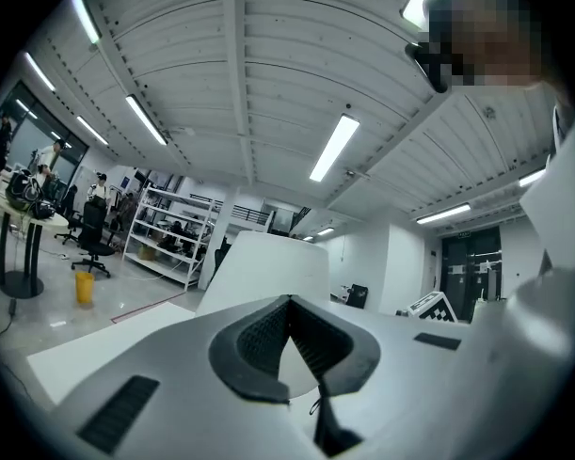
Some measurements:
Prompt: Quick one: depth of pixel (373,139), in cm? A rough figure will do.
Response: 154

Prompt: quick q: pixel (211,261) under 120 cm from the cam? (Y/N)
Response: N.

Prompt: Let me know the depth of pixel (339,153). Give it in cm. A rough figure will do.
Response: 151

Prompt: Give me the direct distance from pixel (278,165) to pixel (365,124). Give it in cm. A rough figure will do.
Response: 172

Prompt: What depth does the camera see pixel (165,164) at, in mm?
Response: 3092

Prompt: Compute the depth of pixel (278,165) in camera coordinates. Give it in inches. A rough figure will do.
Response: 105

